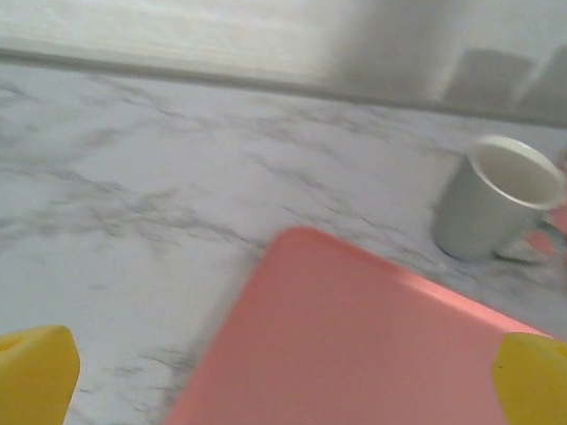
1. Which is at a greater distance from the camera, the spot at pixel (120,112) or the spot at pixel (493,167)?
the spot at pixel (120,112)
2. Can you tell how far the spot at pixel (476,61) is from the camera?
54.0 cm
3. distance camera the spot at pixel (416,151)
49.5 cm
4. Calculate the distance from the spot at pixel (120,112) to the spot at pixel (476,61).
44.7 cm
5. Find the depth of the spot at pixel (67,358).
9.1 cm
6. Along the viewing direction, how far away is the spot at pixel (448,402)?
30.6 cm
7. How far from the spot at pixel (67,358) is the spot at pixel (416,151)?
46.6 cm
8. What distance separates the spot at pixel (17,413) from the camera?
7.5 cm
